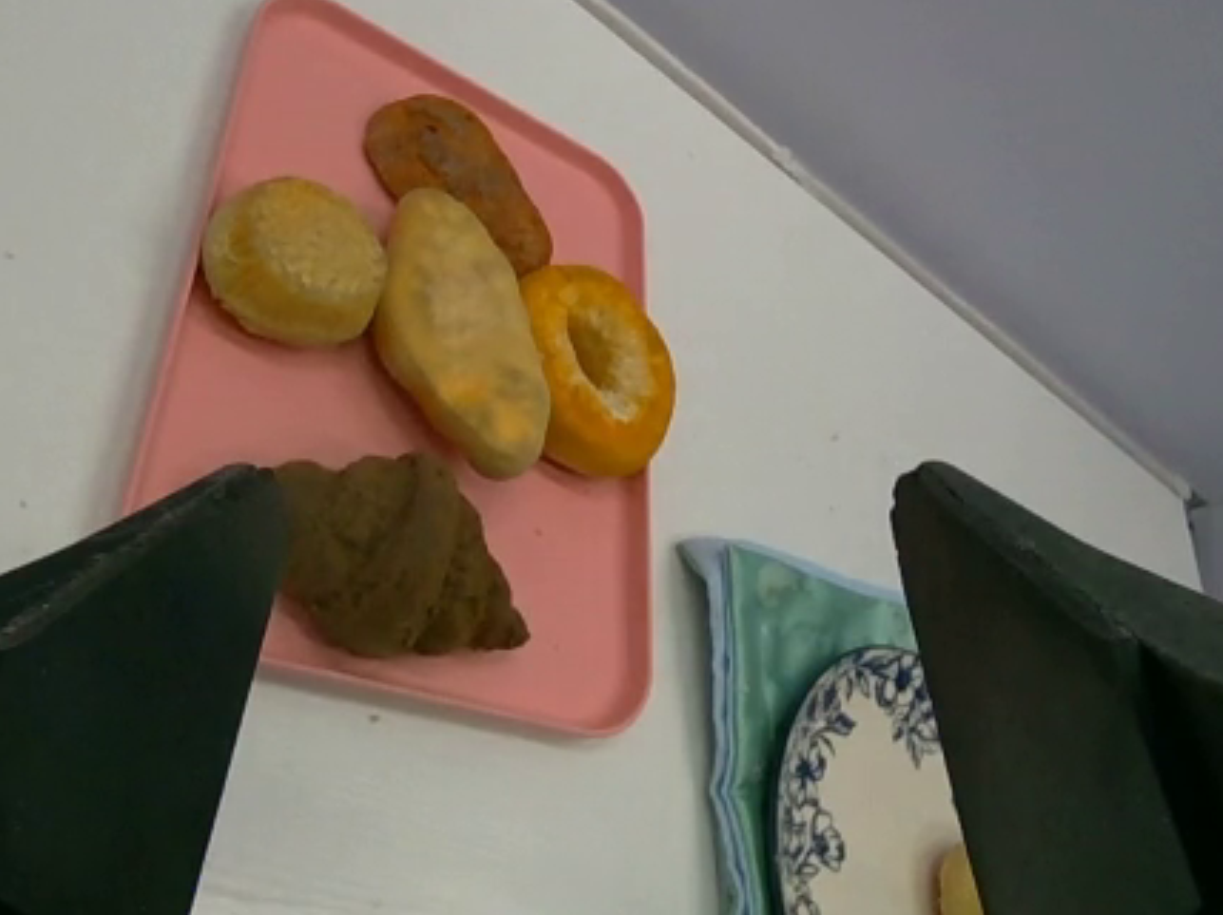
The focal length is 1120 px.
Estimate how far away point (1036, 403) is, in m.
0.850
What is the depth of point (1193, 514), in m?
1.014
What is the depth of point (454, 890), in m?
0.373
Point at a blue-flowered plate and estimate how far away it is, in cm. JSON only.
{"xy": [868, 822], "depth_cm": 50.8}
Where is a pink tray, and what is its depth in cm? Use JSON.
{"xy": [240, 394], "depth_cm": 39.5}
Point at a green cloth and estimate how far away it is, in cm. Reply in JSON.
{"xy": [785, 619], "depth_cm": 52.0}
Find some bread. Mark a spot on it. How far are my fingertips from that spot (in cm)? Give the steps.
Where the fingertips would meet: at (588, 488), depth ≈ 14.9 cm
Bread: at (292, 257), depth ≈ 39.1 cm
Ahead = object depth - fingertip depth = 39.1 - 14.9 = 24.2 cm
Right of the fingertips ≈ -11.3 cm
Down from the fingertips ≈ -5.4 cm
Distance = √(ahead² + right² + down²) = √(24.2² + (-11.3)² + (-5.4)²) = 27.2 cm
